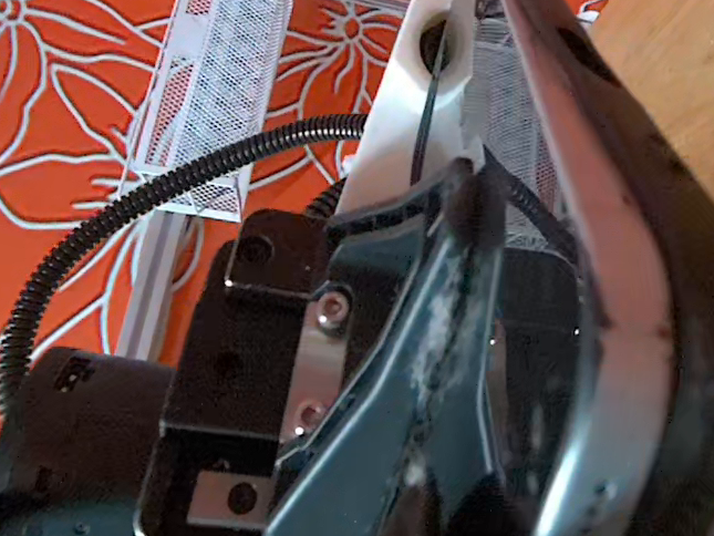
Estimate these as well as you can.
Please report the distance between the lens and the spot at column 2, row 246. 84.3 centimeters.
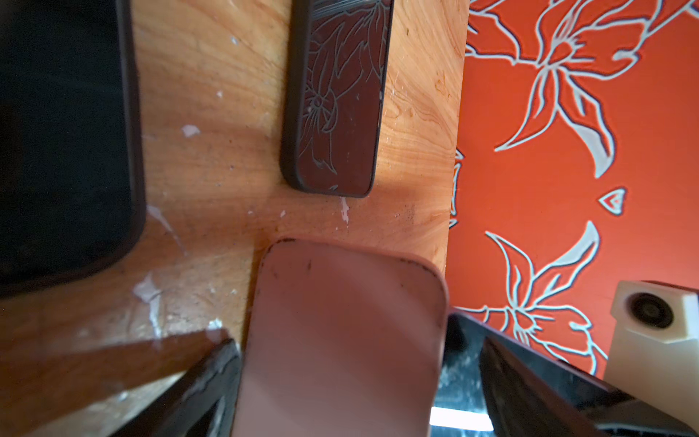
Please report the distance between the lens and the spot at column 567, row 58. 43.6 centimeters.
